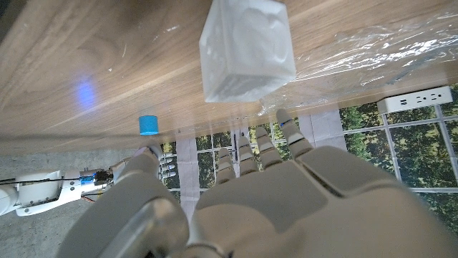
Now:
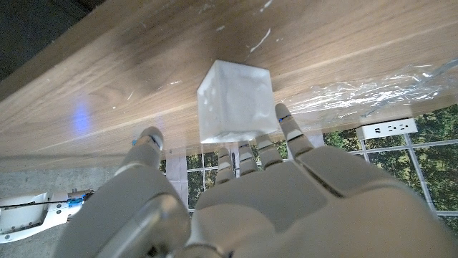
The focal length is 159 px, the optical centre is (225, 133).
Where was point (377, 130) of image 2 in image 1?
[403, 102]
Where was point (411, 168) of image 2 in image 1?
[440, 142]
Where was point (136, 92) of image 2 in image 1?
[130, 44]
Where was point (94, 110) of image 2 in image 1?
[90, 74]
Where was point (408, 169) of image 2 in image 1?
[437, 144]
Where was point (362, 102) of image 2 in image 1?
[395, 59]
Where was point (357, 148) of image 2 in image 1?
[378, 124]
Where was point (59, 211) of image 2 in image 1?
[72, 188]
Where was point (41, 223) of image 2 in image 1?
[57, 199]
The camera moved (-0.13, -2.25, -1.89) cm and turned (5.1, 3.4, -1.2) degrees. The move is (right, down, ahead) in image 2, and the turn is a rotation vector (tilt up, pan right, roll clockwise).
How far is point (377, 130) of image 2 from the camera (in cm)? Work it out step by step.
Same point in image 1: (403, 102)
Lens distortion: small
With the camera's turn undone = (403, 102) rotated by (-5.1, -3.4, 1.2) degrees = (382, 121)
Disparity in y = 121 − 130 = -9 px, too small to triangulate
Estimated depth ≈ 55.0 cm
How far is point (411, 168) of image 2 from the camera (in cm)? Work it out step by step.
Same point in image 1: (440, 142)
Lens distortion: small
With the camera's turn undone = (440, 142) rotated by (-5.1, -3.4, 1.2) degrees = (417, 159)
Disparity in y = 159 − 168 = -9 px, too small to triangulate
Estimated depth ≈ 55.5 cm
